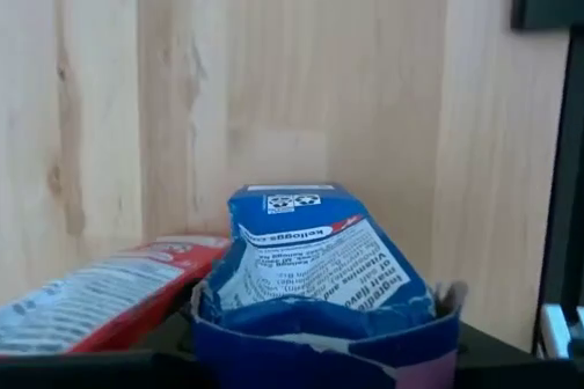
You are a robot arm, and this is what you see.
<question>Are the gripper fingertips closer than 100 millimeters to the black frame rail near (583, 174)? Return a boolean.</question>
<answer>false</answer>
